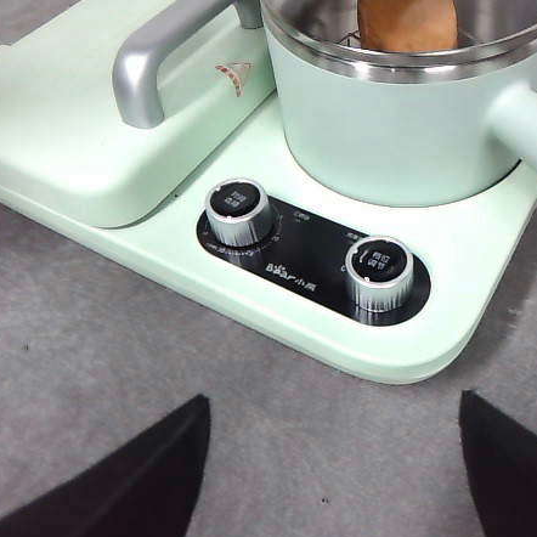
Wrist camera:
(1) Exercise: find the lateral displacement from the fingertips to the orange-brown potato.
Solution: 0.035 meters right.
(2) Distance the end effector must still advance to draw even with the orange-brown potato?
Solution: 0.203 meters.
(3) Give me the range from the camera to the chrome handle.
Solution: 0.288 meters.
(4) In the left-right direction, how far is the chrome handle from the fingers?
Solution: 0.097 meters left.
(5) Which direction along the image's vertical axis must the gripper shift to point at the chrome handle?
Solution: Up.
